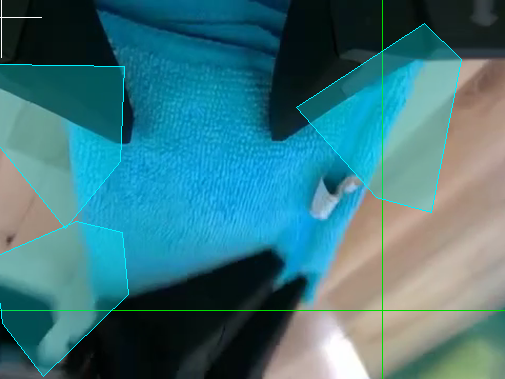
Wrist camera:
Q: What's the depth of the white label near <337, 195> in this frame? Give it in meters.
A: about 0.129 metres
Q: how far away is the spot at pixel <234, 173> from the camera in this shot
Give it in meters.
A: about 0.116 metres
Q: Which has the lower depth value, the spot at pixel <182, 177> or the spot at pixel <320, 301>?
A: the spot at pixel <182, 177>
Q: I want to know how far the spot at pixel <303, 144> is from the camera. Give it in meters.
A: about 0.114 metres
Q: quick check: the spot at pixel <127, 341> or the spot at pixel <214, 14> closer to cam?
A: the spot at pixel <214, 14>
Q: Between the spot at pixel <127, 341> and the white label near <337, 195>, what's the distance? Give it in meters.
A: about 0.099 metres
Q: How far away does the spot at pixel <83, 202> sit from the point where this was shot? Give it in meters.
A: about 0.119 metres
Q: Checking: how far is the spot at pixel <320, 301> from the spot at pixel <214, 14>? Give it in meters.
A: about 0.175 metres
